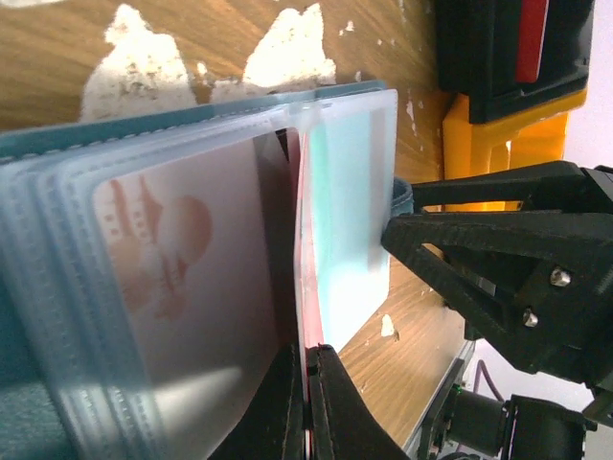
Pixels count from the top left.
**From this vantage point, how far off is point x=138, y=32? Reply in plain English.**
Roughly 6.8 cm from the viewpoint.

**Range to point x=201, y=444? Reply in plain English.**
8.6 cm from the camera.

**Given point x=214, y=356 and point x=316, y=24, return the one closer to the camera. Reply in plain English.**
Point x=214, y=356 is closest.

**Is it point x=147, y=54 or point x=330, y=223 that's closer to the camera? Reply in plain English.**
Pretty sure it's point x=147, y=54.

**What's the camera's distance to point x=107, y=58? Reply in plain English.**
Roughly 6.4 cm.

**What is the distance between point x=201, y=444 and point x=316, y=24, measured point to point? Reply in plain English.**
Around 12.0 cm, point to point.

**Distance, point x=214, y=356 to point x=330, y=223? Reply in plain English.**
That's roughly 5.8 cm.

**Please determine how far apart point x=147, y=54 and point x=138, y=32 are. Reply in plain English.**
Looks like 0.4 cm.

